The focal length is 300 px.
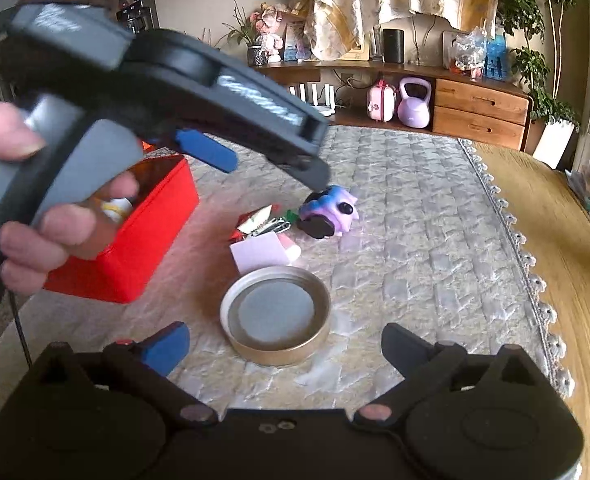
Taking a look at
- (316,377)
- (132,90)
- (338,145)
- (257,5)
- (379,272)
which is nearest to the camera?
(132,90)

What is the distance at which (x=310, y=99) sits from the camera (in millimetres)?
1748

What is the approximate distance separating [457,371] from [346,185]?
31.8cm

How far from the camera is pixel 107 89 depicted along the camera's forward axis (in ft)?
0.286

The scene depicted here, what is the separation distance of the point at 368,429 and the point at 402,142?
496mm

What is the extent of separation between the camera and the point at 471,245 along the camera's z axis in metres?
0.267

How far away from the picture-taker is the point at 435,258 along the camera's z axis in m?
0.259

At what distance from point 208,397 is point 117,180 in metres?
0.144

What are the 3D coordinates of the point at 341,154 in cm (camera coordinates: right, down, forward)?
(7.0, -13.0, 44.6)

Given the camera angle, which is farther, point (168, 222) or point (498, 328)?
point (168, 222)

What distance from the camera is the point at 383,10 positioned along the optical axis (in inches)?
48.22

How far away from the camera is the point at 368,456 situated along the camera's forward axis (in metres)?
0.041

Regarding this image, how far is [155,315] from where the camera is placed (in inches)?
9.18

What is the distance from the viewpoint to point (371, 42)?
57.15 inches

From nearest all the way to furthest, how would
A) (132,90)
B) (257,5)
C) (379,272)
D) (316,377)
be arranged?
(132,90)
(316,377)
(379,272)
(257,5)

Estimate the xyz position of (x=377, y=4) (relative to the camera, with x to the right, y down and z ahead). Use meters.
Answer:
(0.443, -1.257, 1.220)

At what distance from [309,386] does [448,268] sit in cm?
16.2

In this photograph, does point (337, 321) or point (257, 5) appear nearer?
point (337, 321)

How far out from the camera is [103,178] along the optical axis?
4.82 inches

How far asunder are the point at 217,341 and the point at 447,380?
0.177m

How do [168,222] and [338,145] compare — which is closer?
[168,222]

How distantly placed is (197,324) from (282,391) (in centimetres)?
8.9

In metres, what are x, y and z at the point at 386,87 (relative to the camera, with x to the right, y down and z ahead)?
(0.483, -0.801, 1.406)
